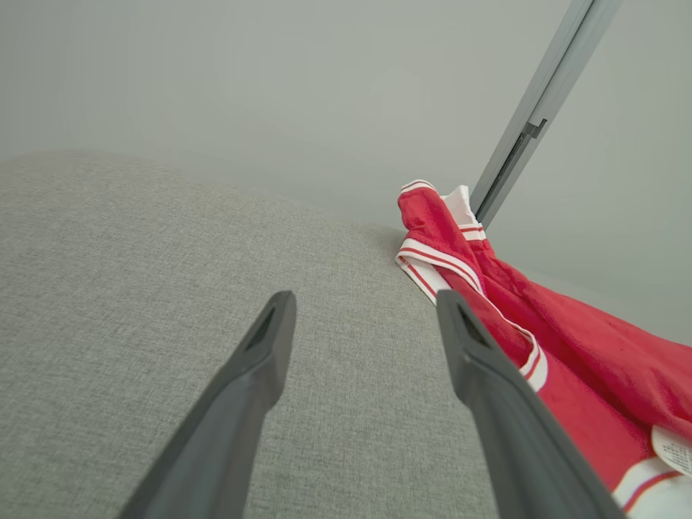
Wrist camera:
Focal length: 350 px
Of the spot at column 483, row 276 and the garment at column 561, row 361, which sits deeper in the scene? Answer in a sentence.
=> My answer is the spot at column 483, row 276.
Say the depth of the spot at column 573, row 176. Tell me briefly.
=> Roughly 64.0 centimeters from the viewpoint.
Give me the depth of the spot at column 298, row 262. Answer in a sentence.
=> It's roughly 27.8 centimeters from the lens.
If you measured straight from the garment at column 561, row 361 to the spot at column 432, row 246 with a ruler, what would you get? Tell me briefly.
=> 13.3 centimeters or so.
